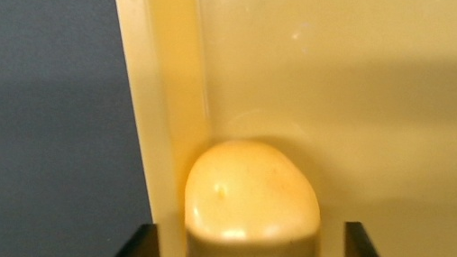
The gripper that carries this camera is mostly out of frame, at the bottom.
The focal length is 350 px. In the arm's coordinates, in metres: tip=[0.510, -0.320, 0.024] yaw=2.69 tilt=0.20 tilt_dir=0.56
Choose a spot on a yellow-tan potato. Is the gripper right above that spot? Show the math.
Yellow-tan potato: at (251, 202)
Going straight down, the gripper lands at: (253, 248)
Error right in the image ≈ 0.003 m
Error up in the image ≈ 0.030 m
Image right, in the arm's axes = (cos(yaw), sin(yaw)) = (cos(2.69), sin(2.69)) = (-0.900, 0.436)
Image up, in the arm's axes = (-sin(yaw), cos(yaw)) = (-0.436, -0.900)
Move = error right × image right + error up × image up = 0.003 × (-0.900, 0.436) + 0.030 × (-0.436, -0.900) = (-0.016, -0.026) m
Goal = tip + move = (0.510, -0.320) + (-0.016, -0.026) = (0.494, -0.346) m
Length of the move = √((-0.016)² + (-0.026)²) = 0.031 m
Lined up (within 0.02 m)? 0.031 ≥ 0.02, so no
